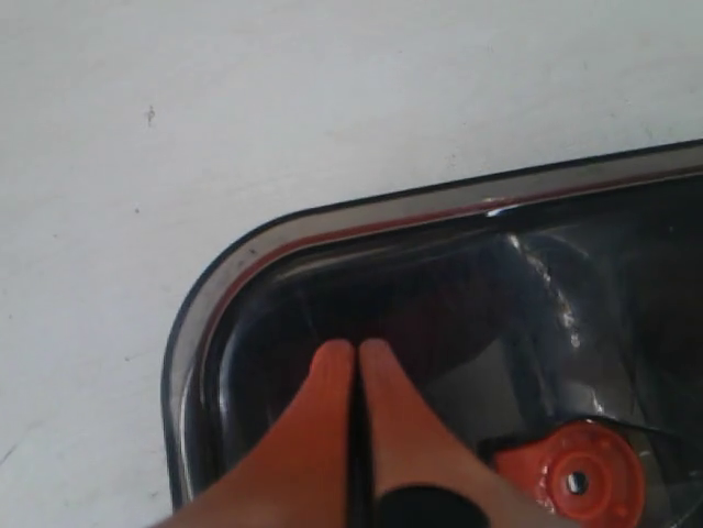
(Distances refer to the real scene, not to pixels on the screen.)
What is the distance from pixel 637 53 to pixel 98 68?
0.727 ft

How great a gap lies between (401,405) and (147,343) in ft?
0.431

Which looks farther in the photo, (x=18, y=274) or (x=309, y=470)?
(x=18, y=274)

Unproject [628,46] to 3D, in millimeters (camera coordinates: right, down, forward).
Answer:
(119, -82, 234)

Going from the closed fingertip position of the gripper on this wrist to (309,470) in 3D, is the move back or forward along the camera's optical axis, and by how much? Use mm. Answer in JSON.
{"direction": "back", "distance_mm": 50}

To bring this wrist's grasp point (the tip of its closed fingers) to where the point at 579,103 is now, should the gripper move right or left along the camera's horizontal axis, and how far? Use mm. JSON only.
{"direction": "right", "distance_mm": 94}

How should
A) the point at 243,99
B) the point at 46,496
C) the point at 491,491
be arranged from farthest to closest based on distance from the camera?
the point at 243,99 > the point at 46,496 > the point at 491,491

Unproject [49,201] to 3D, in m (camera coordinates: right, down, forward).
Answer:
(-0.110, -0.014, 0.200)

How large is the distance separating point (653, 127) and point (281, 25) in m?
0.159

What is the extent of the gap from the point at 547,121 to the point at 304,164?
0.332 feet

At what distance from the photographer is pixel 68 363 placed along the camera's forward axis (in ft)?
0.620

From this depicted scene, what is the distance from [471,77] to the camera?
0.224 m

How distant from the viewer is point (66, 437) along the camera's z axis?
184 millimetres

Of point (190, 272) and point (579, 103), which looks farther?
point (579, 103)

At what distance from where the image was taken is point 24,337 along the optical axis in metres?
0.190

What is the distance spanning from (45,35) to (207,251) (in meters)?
0.107

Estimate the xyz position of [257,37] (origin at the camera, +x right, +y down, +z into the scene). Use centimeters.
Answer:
(-3.7, -8.1, 22.0)

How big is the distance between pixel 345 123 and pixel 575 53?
103 millimetres

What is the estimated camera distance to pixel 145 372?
190 millimetres

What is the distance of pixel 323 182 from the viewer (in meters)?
0.210

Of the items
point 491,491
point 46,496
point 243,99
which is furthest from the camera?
point 243,99

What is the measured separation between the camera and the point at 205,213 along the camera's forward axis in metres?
0.203

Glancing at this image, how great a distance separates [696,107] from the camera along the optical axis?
0.230m

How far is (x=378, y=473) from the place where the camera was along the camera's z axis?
0.230 ft

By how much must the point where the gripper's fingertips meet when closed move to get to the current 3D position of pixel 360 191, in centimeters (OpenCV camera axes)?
(0.3, -5.0, 9.1)

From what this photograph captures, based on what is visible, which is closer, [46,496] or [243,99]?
[46,496]

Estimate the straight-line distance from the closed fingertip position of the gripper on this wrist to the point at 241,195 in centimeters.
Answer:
10.8
